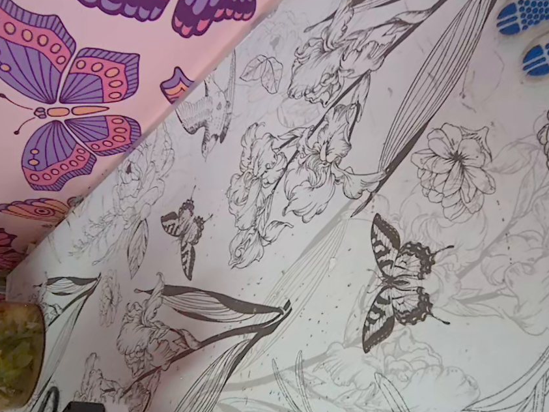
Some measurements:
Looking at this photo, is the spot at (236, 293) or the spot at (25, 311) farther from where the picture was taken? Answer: Farther: the spot at (25, 311)
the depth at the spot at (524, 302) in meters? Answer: The spot at (524, 302) sits about 0.232 m away.
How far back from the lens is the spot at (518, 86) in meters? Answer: About 0.258 m.
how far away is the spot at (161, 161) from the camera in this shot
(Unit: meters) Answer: Looks like 0.558 m.
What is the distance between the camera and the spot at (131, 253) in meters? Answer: Somewhere near 0.566 m.
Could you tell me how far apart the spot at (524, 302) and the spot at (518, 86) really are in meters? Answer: My estimate is 0.125 m.
